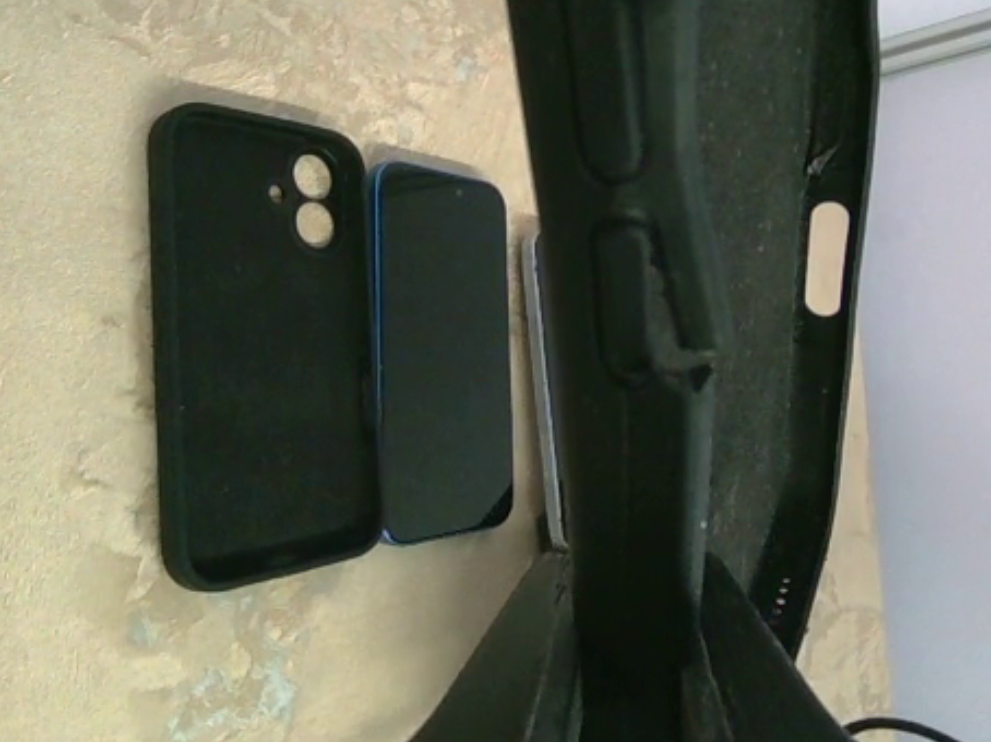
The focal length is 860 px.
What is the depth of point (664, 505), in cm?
6.5
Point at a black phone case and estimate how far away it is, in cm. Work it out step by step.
Pixel: (260, 315)
Opposite edges: (251, 113), (272, 575)
Apparent span = sqrt((272 - 251)**2 + (575 - 113)**2) = 462 px
True span ~ 15.2 cm
Depth = focal length * true span / apparent span = 860 * 15.2 / 462 = 28.3 cm
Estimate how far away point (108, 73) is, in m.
0.254
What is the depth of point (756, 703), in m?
0.060
